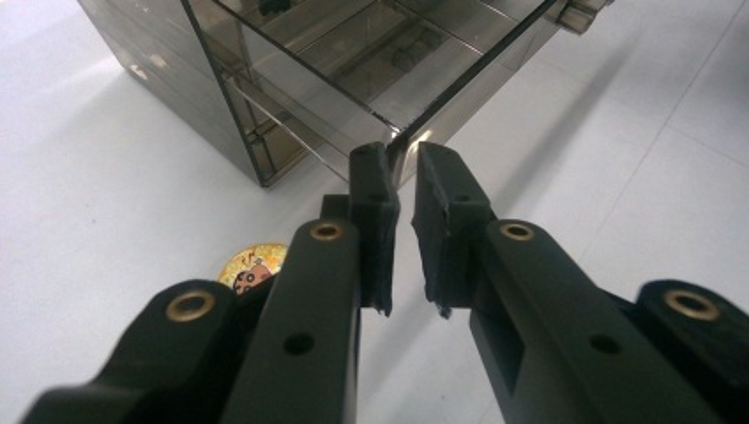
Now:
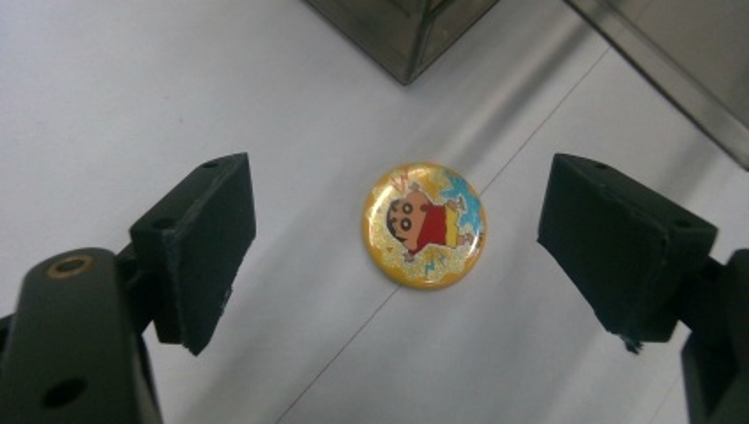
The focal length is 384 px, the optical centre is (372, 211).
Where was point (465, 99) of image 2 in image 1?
[312, 195]
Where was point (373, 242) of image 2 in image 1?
hidden
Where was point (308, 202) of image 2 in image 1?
[179, 277]
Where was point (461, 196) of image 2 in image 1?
hidden
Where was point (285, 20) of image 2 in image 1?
[185, 148]
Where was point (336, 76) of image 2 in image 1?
[216, 184]
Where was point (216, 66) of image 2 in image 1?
[129, 182]
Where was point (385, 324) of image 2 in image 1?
hidden
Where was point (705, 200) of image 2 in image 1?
hidden
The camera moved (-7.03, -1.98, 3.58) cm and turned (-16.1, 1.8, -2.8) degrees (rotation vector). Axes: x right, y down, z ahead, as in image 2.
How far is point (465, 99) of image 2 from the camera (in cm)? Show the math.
Same point in image 1: (312, 195)
Lens distortion: small
With the camera's turn undone = (312, 195) rotated by (16.1, -1.8, 2.8) degrees = (300, 79)
Disparity in x = 300 - 465 = -165 px
Pixels from centre = 300 - 372 = -72 px
Depth = (focal length * move right - pixels from centre * move ahead) / disparity = (384 * (-7.03) - (-72) * 3.58) / (-165) = (-2699.52 - (-257.76)) / (-165) = -2441.76 / (-165) = 14.8 cm
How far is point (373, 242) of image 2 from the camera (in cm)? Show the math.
Same point in image 1: hidden, so can't triangulate
Depth by eye: about 12.7 cm
